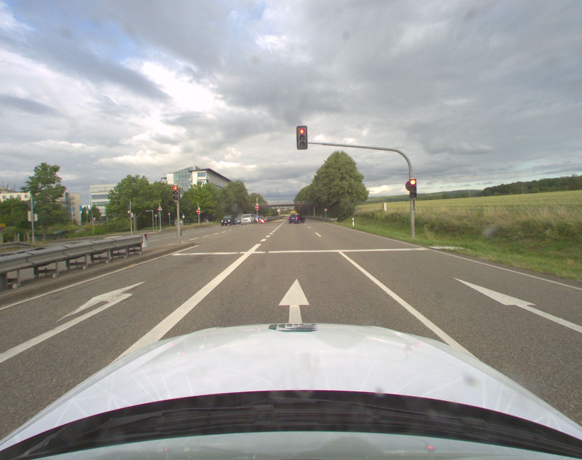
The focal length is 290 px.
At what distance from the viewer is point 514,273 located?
7.07 meters

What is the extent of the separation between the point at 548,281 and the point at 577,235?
22.0 feet

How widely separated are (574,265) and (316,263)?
683 centimetres

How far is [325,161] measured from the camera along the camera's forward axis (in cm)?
5707

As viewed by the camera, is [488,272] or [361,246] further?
[361,246]

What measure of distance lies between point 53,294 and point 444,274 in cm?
856

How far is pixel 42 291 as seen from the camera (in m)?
6.15

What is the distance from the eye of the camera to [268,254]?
37.0 feet

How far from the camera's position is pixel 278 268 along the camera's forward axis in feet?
27.2

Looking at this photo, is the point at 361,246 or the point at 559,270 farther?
the point at 361,246

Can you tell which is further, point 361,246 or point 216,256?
point 361,246

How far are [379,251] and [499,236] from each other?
714 centimetres

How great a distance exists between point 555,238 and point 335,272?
9791 millimetres

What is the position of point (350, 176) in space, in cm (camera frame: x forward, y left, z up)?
(5771, -1183, 1063)

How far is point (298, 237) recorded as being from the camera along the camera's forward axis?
61.7ft

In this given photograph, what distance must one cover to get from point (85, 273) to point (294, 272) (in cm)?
550

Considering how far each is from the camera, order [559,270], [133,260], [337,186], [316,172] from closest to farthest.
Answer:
[559,270] → [133,260] → [337,186] → [316,172]

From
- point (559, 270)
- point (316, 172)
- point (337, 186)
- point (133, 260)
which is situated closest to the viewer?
point (559, 270)

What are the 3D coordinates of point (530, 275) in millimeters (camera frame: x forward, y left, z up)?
(6838, -5507, -1023)

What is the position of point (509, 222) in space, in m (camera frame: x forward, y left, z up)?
(14.23, -10.57, 0.40)

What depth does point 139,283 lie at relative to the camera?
267 inches

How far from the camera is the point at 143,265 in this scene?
9.31 metres

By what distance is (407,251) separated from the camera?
11257mm
